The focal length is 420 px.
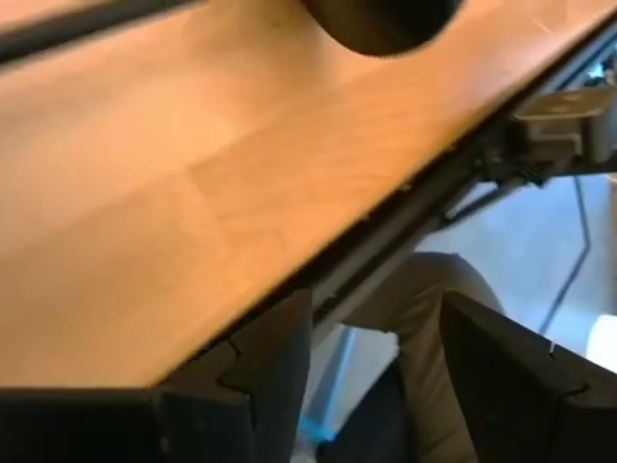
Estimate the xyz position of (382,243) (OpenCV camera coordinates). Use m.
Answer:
(0.033, 0.005, 0.182)

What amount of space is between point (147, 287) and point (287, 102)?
0.259 feet

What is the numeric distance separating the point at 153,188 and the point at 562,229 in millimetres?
2863

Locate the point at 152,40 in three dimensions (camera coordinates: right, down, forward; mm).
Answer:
(-44, -54, 121)

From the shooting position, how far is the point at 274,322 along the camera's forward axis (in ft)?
0.28

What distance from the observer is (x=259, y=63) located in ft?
0.47

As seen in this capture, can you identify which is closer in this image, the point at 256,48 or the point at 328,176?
the point at 256,48

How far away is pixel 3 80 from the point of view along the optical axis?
0.10 m

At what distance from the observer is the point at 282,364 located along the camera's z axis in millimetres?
74

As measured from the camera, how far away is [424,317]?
654 millimetres

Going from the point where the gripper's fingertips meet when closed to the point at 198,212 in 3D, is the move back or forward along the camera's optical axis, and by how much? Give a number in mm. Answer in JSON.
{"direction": "forward", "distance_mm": 25}

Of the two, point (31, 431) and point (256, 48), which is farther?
point (256, 48)

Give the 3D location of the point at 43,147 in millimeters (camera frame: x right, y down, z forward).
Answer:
(-66, -21, 107)

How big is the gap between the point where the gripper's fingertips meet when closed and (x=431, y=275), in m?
0.58

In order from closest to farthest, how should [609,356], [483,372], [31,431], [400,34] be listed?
1. [31,431]
2. [483,372]
3. [400,34]
4. [609,356]

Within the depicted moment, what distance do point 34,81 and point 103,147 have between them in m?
0.02

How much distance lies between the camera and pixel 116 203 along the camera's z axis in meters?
0.12

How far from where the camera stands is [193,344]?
0.444ft

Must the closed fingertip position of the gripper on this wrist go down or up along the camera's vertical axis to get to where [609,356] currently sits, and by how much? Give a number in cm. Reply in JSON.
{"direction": "down", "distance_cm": 84.4}

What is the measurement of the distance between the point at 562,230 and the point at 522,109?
268.6 centimetres

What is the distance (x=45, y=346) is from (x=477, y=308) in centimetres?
10.7

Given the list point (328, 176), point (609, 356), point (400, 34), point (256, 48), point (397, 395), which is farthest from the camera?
point (609, 356)

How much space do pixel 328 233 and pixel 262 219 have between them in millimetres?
32

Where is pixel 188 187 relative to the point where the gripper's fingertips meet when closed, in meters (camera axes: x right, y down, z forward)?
(-0.054, -0.034, 0.022)

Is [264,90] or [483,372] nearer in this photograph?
[483,372]

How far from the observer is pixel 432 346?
664 mm

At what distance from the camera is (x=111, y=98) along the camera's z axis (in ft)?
0.38
